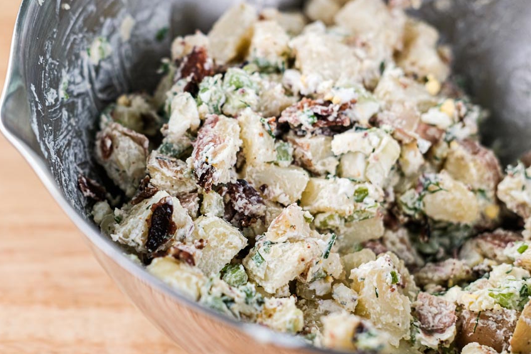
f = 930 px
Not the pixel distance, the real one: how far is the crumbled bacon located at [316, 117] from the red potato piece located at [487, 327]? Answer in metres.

Estimated: 0.091 metres.

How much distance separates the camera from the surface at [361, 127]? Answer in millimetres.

It's roughly 335 millimetres from the lens.

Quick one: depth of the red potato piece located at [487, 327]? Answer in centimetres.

Around 30.0 centimetres.

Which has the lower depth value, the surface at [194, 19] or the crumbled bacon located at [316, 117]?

The crumbled bacon located at [316, 117] is closer.

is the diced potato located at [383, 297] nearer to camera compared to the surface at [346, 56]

yes

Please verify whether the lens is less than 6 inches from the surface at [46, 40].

no

